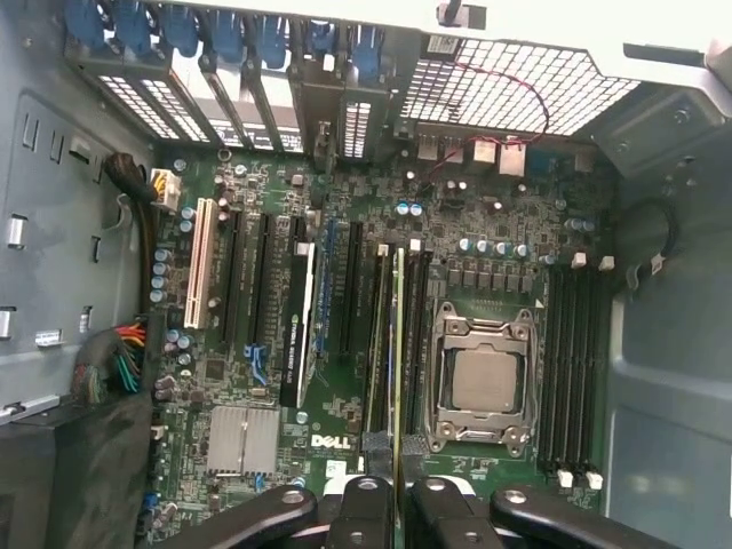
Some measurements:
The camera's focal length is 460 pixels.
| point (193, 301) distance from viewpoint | 12 inches |
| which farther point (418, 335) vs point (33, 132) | point (418, 335) |
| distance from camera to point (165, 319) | 12 inches |
